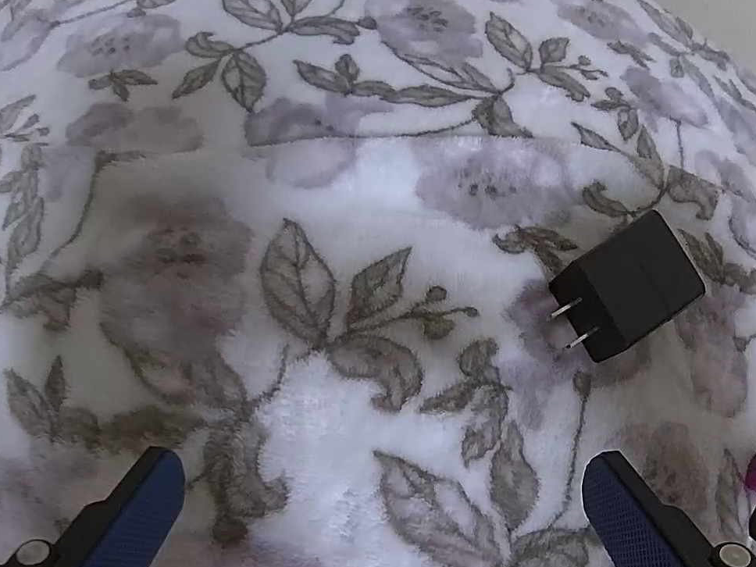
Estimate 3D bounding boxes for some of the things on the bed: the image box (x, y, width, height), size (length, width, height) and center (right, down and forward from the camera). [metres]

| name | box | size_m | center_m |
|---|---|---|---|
| black power adapter | [548, 210, 158, 152] | [0.056, 0.038, 0.028] | [0.094, 0.002, 0.169] |

